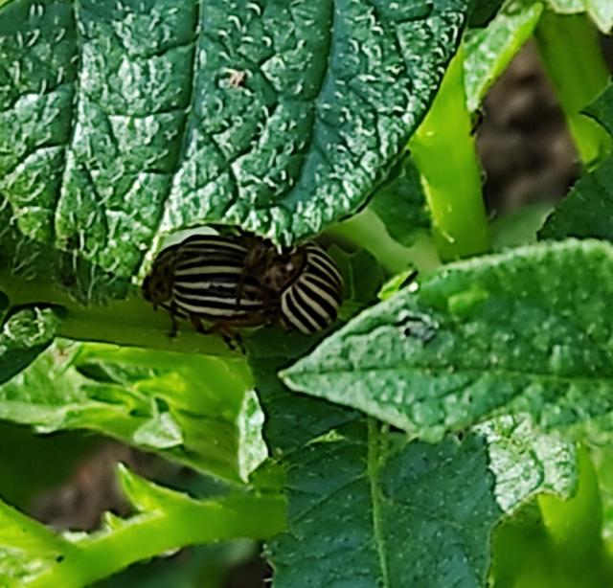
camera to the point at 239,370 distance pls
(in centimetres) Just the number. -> 21.8
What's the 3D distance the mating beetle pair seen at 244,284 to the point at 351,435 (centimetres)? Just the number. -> 1.8
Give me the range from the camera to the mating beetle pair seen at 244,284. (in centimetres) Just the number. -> 21.9
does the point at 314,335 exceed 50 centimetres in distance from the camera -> No
